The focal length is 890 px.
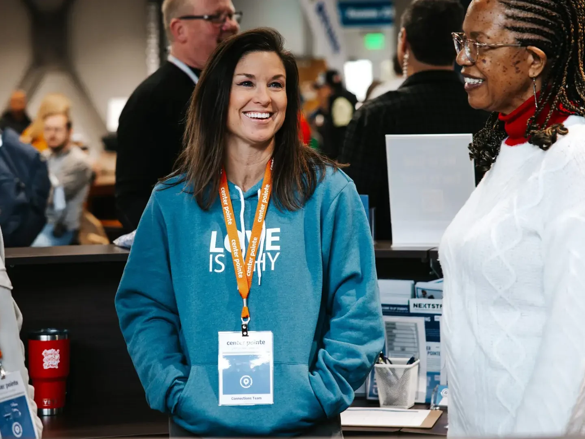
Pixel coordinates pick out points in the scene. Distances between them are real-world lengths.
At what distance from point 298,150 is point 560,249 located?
0.85 m

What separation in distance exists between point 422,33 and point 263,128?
5.57ft

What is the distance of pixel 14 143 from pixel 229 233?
3254 millimetres

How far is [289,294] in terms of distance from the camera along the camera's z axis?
7.07 feet

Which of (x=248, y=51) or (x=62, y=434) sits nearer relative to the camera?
(x=248, y=51)

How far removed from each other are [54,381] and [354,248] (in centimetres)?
133

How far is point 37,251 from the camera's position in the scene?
320cm

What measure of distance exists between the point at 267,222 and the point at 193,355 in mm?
370

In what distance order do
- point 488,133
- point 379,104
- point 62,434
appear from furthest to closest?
point 379,104
point 62,434
point 488,133

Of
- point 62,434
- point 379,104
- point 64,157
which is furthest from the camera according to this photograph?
point 64,157

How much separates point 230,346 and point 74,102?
1210 centimetres

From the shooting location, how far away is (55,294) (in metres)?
3.23

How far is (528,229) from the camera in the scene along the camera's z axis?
1.77 metres

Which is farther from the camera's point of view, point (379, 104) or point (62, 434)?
point (379, 104)

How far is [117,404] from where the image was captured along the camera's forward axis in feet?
10.4

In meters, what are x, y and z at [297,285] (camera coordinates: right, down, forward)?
(0.01, 0.16, 2.16)

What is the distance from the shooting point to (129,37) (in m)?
14.0

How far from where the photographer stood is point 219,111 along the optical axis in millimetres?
2273

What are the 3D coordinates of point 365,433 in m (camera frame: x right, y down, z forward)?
(0.23, 0.68, 2.82)

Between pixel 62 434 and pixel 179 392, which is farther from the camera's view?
pixel 62 434

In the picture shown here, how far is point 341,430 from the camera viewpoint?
2528mm

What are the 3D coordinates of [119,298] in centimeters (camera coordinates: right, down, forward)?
(-45, 20, 229)

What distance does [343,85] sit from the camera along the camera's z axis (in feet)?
38.8
